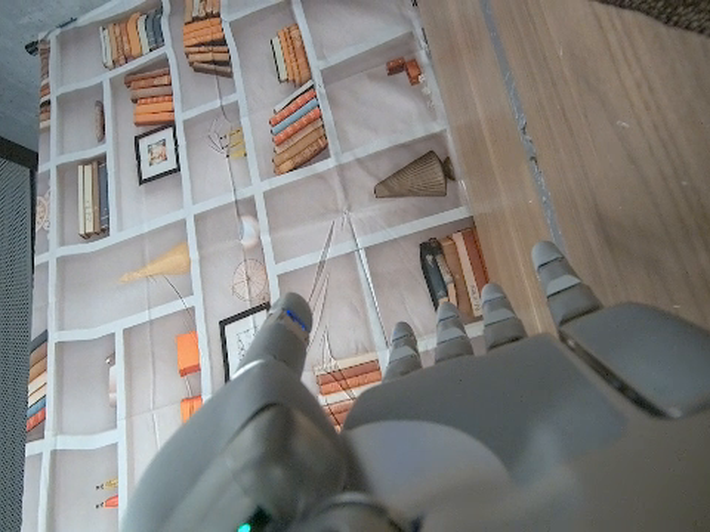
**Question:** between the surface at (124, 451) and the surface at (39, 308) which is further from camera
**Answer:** the surface at (39, 308)

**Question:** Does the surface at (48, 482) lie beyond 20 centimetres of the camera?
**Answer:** yes

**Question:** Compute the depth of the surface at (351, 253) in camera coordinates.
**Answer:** roughly 54.2 centimetres

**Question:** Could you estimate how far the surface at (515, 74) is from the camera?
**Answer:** roughly 25.6 centimetres

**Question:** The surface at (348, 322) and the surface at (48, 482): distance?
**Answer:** roughly 56.2 centimetres

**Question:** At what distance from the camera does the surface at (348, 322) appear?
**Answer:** roughly 51.9 centimetres

